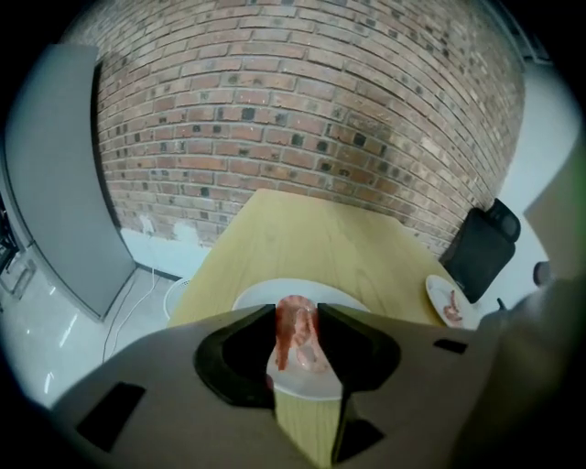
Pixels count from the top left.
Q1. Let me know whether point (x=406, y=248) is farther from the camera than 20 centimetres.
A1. Yes

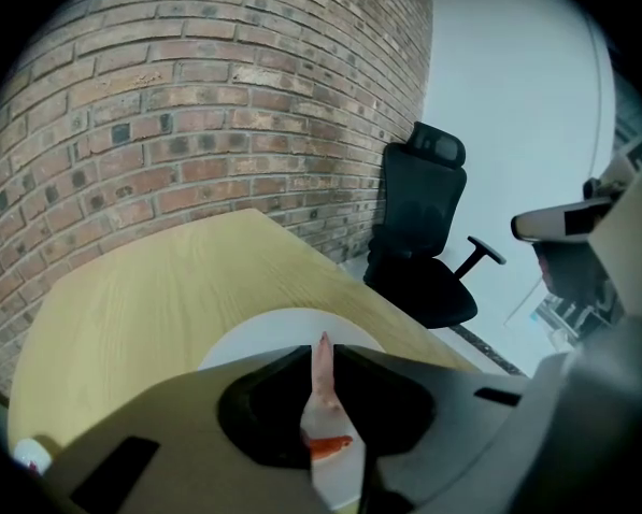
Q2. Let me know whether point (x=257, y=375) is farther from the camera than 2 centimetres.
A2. Yes

